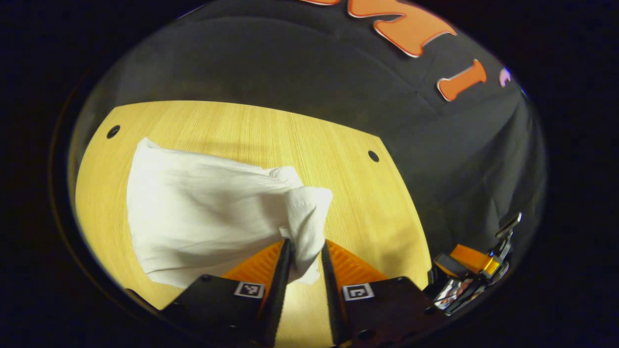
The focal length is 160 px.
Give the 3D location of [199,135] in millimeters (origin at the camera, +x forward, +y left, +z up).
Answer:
(347, 298, 121)

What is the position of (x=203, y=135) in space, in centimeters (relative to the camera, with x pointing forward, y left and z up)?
(35.1, 28.6, 12.1)

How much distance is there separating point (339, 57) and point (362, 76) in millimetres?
91

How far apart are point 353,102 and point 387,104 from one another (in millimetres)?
115

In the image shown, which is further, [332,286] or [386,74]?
[386,74]

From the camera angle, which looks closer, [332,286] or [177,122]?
[332,286]

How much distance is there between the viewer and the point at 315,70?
32.1 centimetres

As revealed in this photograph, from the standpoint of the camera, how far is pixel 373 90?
373mm

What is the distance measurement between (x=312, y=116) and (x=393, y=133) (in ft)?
1.09

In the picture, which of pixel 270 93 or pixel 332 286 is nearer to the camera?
pixel 332 286

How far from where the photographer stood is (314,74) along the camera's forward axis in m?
0.33

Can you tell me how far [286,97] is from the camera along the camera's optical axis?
1.333 ft

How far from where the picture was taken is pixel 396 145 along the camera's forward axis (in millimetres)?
623

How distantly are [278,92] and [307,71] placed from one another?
0.358 ft

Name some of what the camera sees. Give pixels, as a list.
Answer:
- wooden table (238, 129)
- white trousers (199, 213)

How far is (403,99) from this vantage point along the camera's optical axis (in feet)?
1.28

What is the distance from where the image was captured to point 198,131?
0.35m

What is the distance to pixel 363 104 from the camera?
16.90 inches
